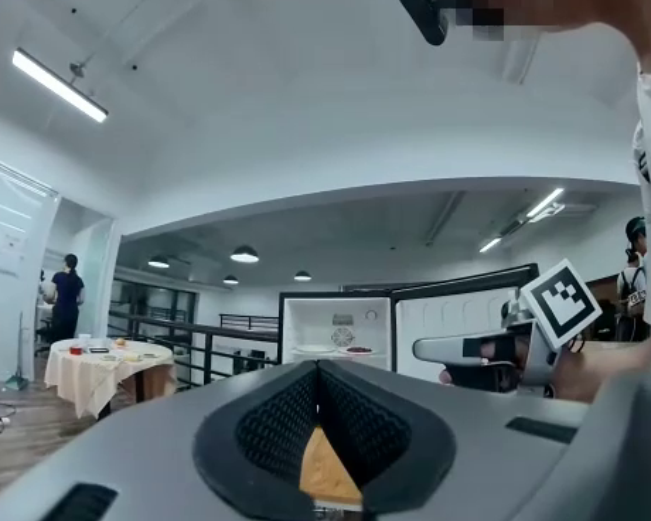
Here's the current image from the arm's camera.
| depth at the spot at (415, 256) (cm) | 482 |
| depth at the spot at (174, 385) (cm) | 151 |
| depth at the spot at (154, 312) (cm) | 461 |
